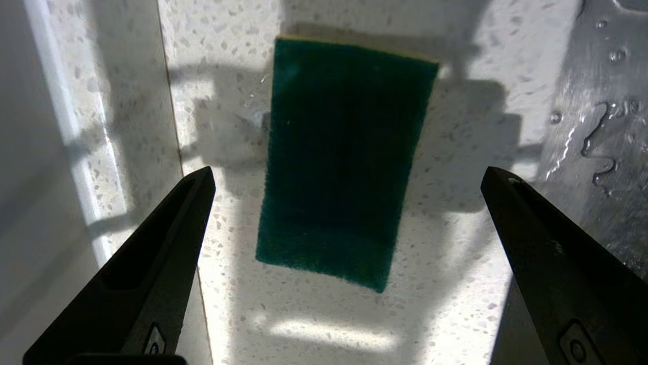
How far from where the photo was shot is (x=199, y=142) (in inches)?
6.31

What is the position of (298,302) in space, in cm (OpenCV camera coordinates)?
(-1.3, 6.3, 19.1)

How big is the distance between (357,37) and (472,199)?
3.26 inches

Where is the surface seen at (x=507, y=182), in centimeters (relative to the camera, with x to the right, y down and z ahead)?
(5.7, 0.0, 11.4)

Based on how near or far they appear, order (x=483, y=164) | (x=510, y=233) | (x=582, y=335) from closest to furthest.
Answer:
(x=582, y=335), (x=510, y=233), (x=483, y=164)

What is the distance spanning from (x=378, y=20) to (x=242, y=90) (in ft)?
0.196

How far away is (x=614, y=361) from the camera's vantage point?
0.066 meters

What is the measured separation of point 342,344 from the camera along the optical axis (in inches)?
7.85

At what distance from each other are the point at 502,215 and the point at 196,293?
0.150m

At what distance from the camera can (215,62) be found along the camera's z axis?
5.80 inches

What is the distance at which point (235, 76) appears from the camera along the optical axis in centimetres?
14.9

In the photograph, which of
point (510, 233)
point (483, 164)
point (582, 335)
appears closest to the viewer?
point (582, 335)

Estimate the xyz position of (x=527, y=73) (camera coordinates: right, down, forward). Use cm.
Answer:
(7.6, -4.1, 13.8)

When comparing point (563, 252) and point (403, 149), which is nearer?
point (563, 252)

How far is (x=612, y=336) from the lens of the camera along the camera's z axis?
67 millimetres

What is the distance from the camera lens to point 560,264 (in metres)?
0.084

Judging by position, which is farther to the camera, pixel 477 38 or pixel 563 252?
pixel 477 38

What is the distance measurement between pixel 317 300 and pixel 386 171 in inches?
3.44

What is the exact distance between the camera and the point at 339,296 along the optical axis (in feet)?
0.616

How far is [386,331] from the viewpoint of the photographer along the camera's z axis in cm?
19.2

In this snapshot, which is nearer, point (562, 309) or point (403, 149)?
point (562, 309)

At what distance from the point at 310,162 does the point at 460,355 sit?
136 mm

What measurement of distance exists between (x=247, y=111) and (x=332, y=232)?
61 millimetres
